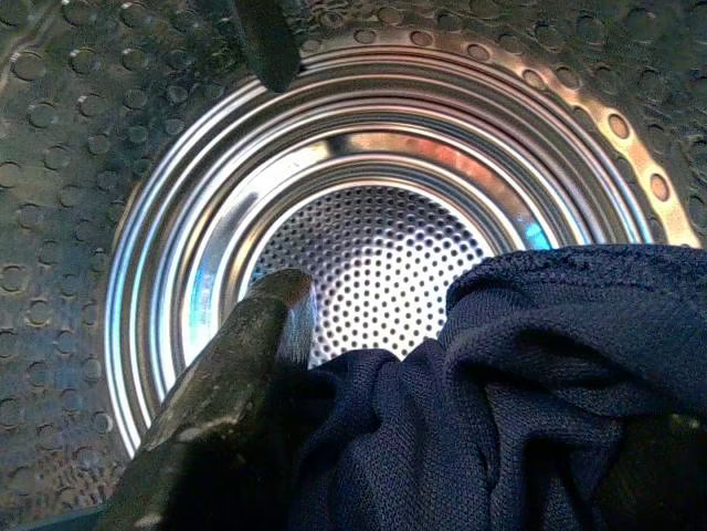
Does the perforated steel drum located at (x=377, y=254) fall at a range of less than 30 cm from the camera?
No.
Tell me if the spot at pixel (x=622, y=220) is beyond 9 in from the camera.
Yes.
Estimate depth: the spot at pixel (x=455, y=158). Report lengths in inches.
It's roughly 19.2 in from the lens.
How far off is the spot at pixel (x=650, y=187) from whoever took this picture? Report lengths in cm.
The depth is 38.4 cm.
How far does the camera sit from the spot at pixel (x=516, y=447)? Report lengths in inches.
2.4 in or so.
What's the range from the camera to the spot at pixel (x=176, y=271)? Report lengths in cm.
49.5 cm.
